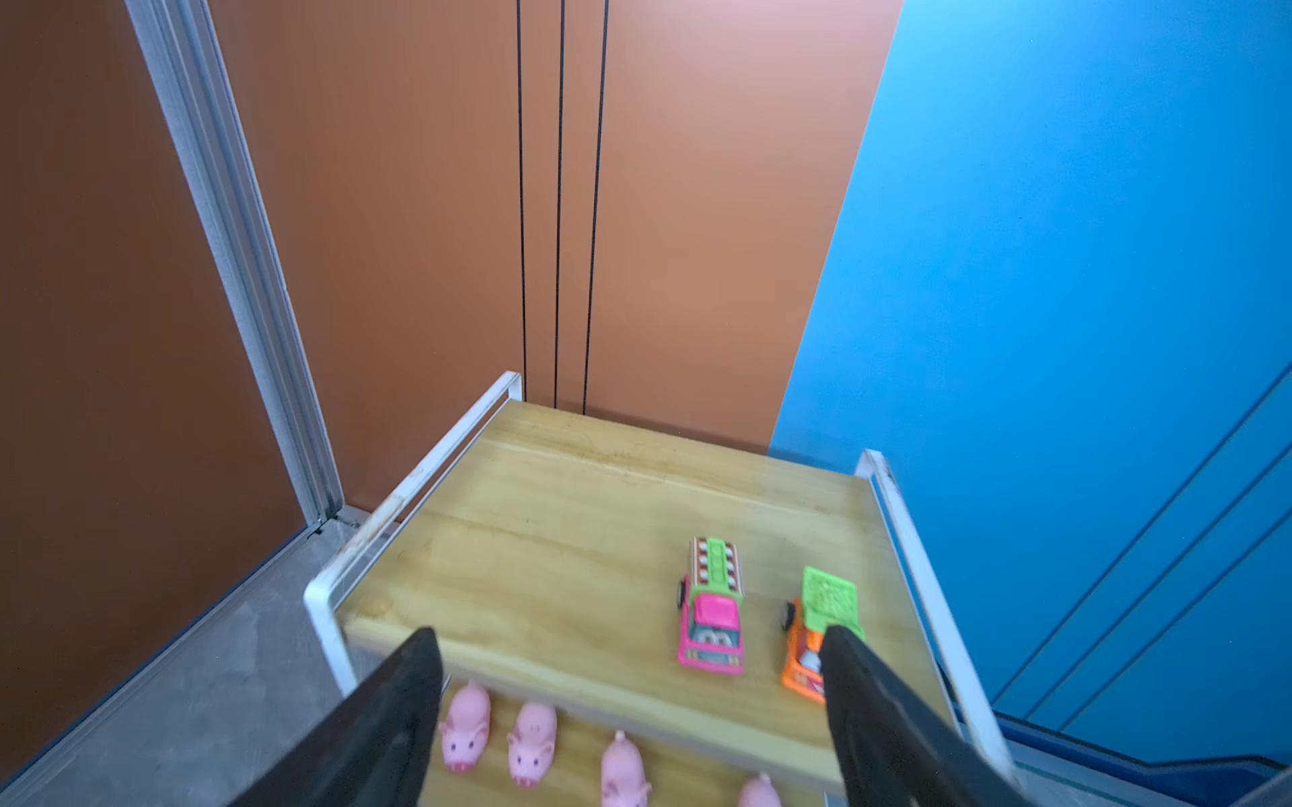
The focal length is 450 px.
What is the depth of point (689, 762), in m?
0.330
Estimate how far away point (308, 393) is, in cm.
62.3
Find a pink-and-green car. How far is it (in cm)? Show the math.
Pixel: (710, 590)
Opposite edges: (678, 606), (739, 606)
Size in pixels = 739 - 678 = 61 px
Physical size ≈ 2.9 cm
Depth = focal length · physical size / size in pixels = 450 · 2.9 / 61 = 21.4 cm
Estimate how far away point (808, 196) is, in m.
0.355
